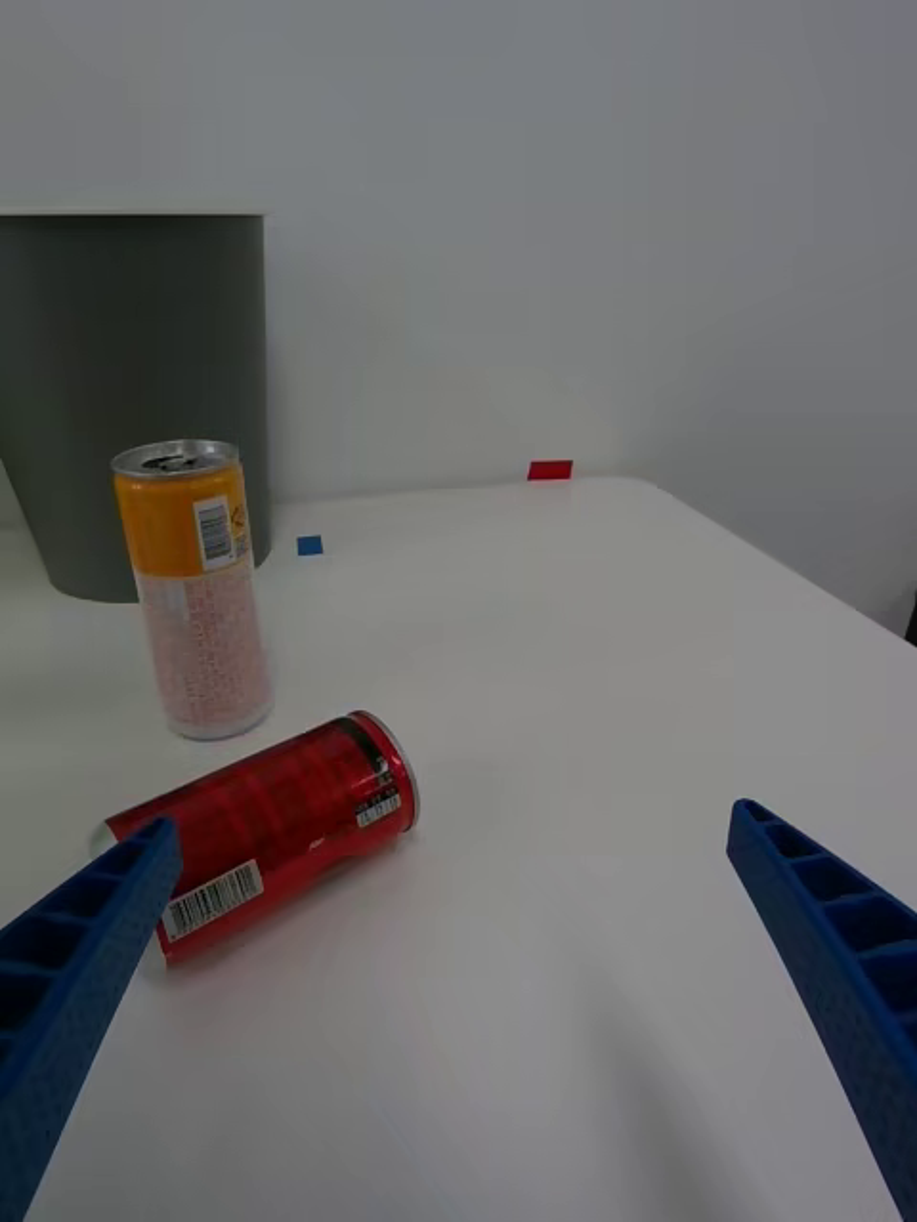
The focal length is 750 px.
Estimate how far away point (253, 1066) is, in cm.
22.1
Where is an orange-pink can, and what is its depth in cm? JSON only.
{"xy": [191, 589], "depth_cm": 32.0}
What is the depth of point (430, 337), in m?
0.629
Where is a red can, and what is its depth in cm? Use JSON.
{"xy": [268, 839], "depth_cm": 24.6}
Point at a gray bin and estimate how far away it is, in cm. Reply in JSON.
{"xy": [134, 411], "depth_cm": 43.1}
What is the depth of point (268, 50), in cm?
50.8
